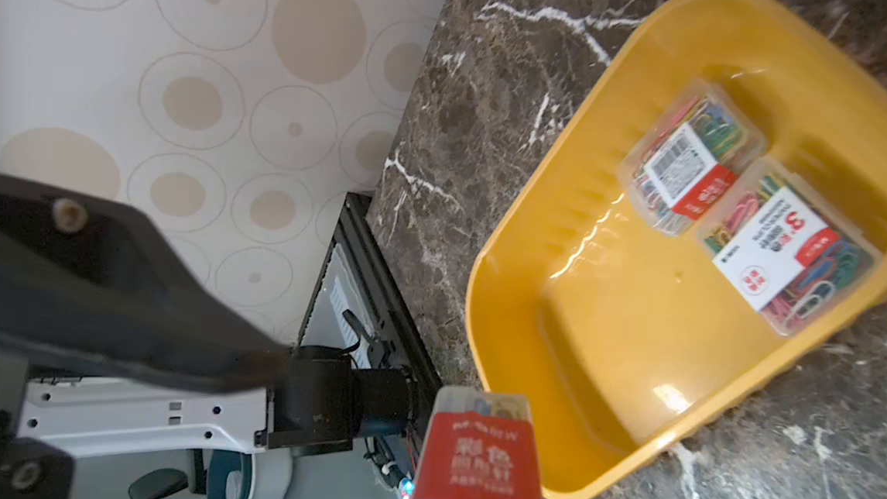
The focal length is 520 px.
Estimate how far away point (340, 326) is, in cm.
70.8
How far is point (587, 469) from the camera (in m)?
0.315
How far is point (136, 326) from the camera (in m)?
0.080
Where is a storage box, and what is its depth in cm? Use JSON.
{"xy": [616, 316], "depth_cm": 33.6}
